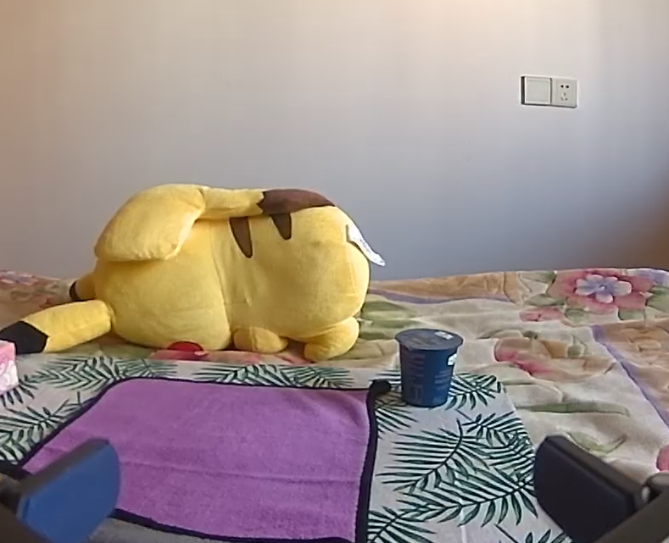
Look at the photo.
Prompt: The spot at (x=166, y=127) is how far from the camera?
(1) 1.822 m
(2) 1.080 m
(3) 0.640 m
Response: (1)

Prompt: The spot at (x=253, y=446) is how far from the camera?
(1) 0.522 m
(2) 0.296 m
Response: (1)

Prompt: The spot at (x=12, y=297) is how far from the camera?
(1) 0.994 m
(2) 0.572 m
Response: (1)

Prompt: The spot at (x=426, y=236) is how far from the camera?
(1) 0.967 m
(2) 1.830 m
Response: (2)

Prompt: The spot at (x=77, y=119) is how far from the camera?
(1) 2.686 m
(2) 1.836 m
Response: (2)

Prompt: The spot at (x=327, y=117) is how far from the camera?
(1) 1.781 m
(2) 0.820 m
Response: (1)

